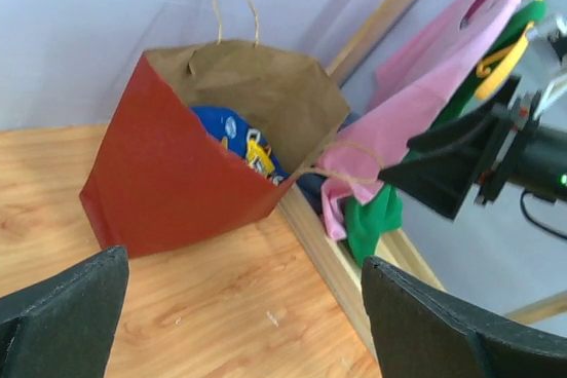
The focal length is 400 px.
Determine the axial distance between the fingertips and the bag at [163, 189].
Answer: 0.219 metres
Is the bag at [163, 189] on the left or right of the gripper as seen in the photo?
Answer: Left
